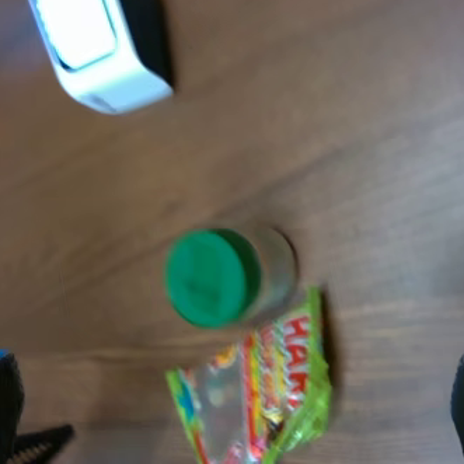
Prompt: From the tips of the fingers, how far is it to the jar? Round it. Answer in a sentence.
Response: Measured from the fingertips, the jar is 20 cm away.

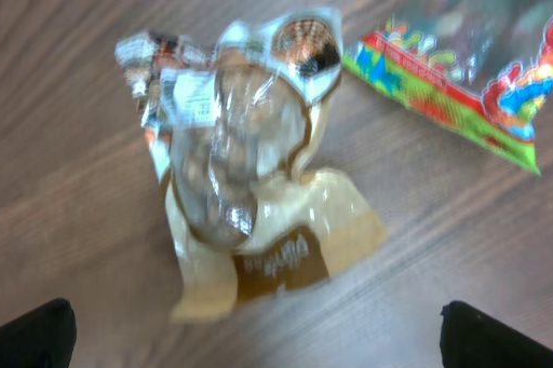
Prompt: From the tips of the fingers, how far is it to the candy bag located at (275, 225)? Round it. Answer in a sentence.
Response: Measured from the fingertips, the candy bag located at (275, 225) is 16 cm away.

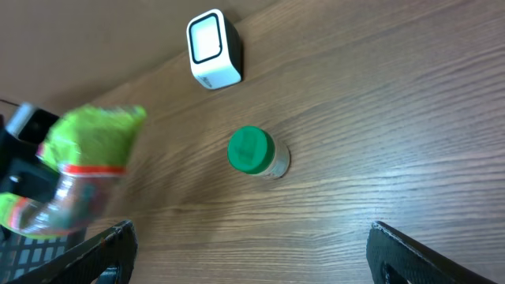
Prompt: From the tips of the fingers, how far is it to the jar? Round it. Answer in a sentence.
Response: Measured from the fingertips, the jar is 25 cm away.

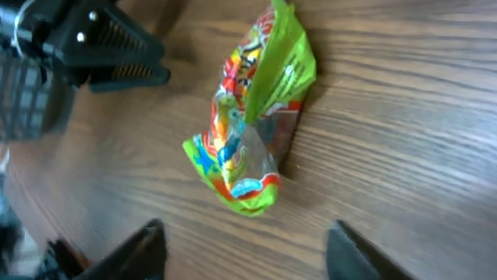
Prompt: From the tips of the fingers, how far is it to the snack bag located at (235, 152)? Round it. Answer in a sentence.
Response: Measured from the fingertips, the snack bag is 11 cm away.

